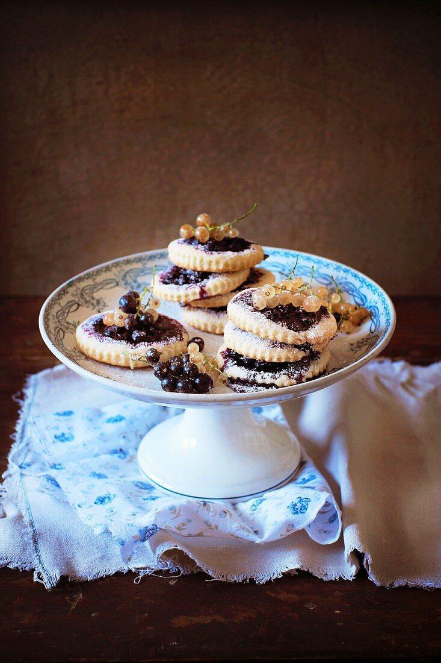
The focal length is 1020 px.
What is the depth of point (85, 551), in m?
0.642
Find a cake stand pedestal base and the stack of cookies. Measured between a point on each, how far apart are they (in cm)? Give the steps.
Cake stand pedestal base: pixel (218, 453), depth ≈ 70.3 cm
Stack of cookies: pixel (209, 272), depth ≈ 73.1 cm
Gap across the image ≈ 12.6 cm
Depth gap = 73.1 - 70.3 = 2.8 cm
Total distance = sqrt(gap across the image^2 + depth gap^2) = sqrt(12.6^2 + 2.8^2) = 12.9 cm
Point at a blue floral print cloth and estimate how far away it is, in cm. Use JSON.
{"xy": [147, 510], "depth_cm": 65.9}
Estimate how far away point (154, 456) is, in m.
0.717
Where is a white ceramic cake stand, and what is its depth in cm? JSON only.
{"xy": [219, 414], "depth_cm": 70.3}
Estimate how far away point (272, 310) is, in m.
0.660
